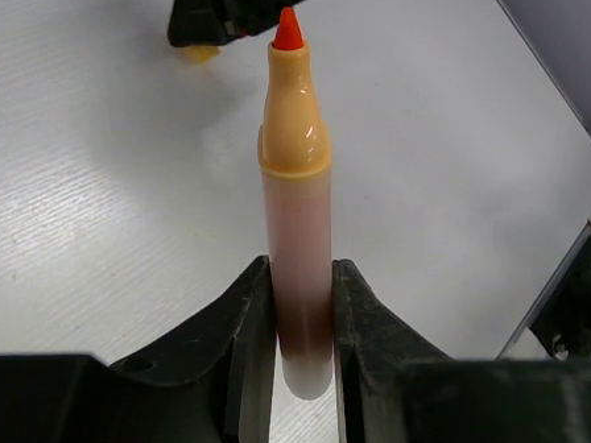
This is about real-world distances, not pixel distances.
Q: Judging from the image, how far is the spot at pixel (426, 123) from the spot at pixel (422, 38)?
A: 0.12 metres.
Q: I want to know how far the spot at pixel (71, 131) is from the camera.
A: 0.36 metres.
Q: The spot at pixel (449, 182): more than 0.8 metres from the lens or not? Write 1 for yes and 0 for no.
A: 0
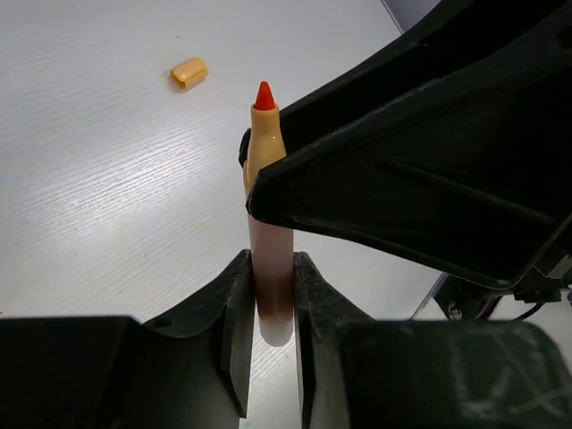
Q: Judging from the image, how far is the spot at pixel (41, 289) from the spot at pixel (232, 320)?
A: 0.26 metres.
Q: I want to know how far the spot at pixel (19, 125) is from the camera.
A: 0.29 metres.
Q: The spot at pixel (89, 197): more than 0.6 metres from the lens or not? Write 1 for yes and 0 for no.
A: 0
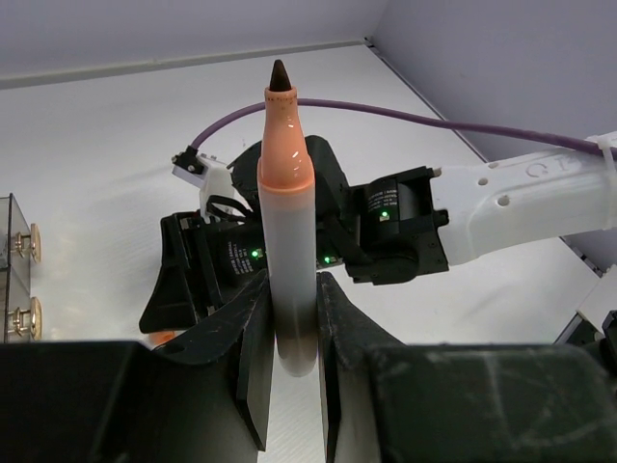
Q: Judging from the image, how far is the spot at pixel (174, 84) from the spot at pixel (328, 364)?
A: 0.66 metres.
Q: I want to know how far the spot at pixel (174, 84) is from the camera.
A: 0.60 metres.
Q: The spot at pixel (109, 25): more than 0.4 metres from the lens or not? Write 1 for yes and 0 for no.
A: 1
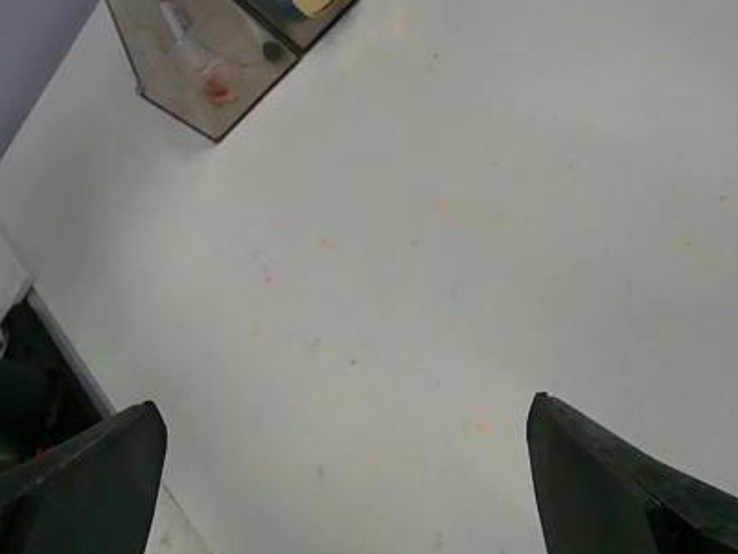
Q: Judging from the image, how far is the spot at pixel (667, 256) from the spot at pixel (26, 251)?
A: 0.48 metres.
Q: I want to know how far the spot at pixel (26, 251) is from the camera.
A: 0.57 metres.
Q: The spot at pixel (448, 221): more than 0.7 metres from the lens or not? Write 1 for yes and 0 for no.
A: 0
